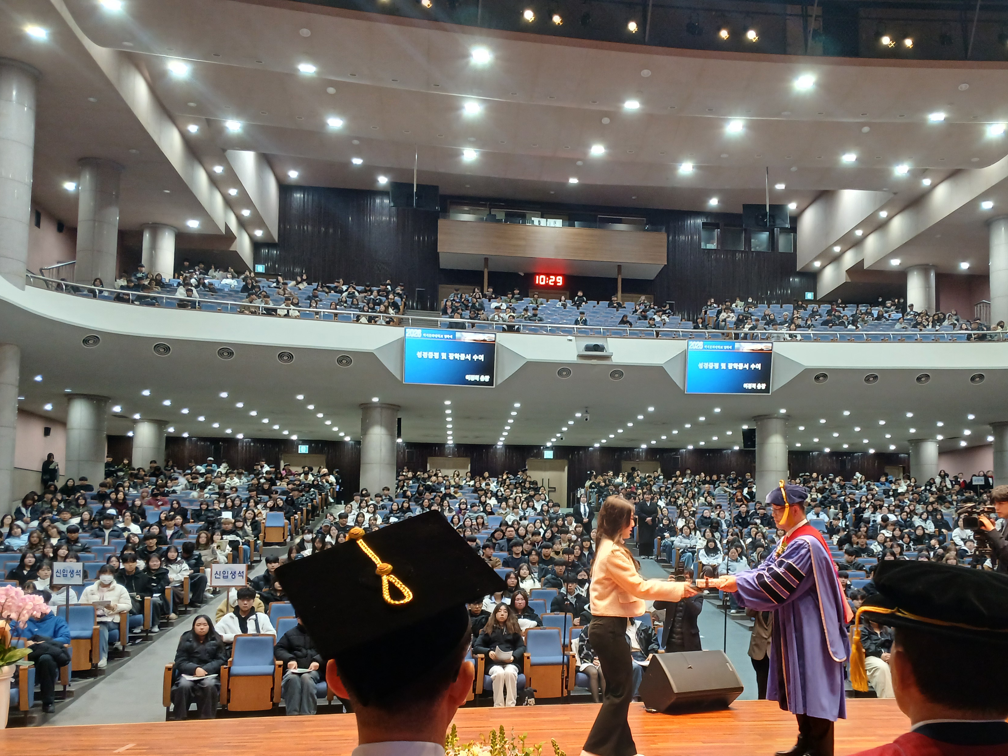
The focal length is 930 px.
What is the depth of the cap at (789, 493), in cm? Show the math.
Endpoints: (767, 493), (807, 498)
True size: about 25.2 cm
Size in pixels = sqrt((807 - 767)^2 + (498 - 493)^2) = 40 px
Depth = focal length * true size / size in pixels = 930 * 25.2 / 40 = 585.9 cm
